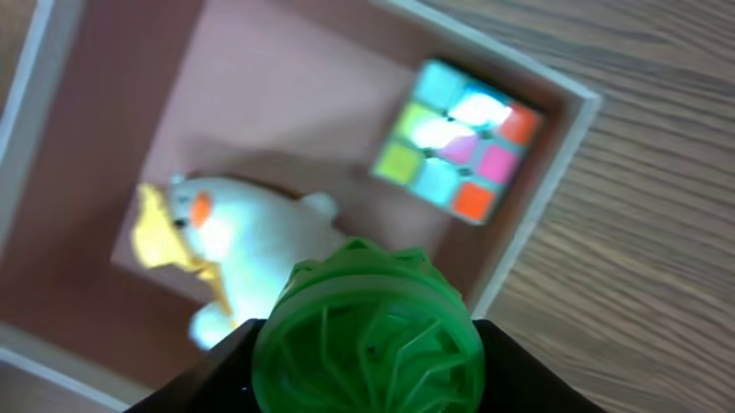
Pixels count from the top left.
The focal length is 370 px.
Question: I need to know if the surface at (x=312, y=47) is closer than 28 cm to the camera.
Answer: Yep

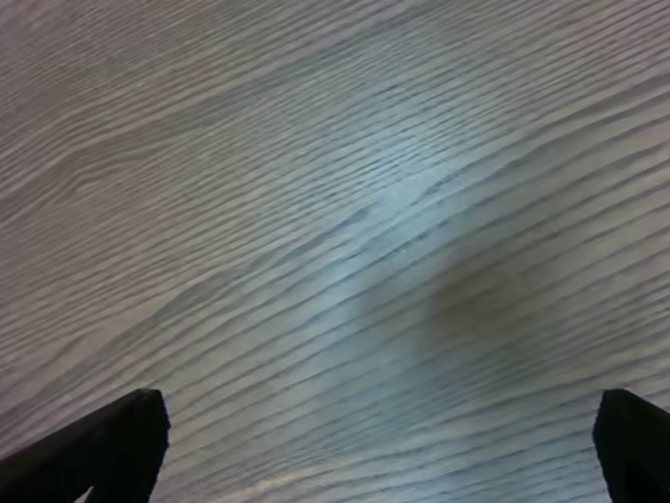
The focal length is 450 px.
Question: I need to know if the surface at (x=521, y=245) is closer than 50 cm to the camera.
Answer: Yep

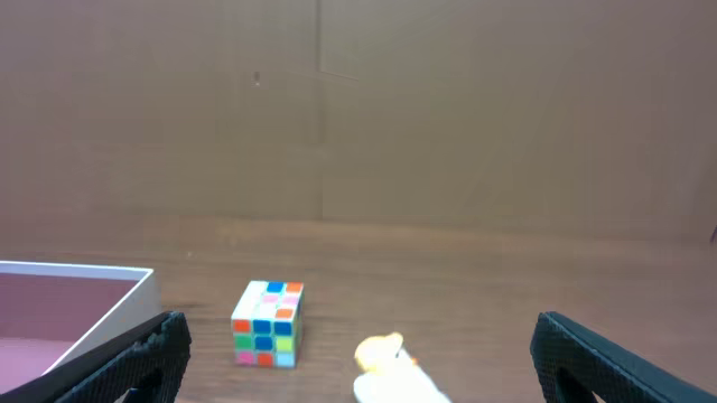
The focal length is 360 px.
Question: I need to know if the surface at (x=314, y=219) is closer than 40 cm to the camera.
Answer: Nope

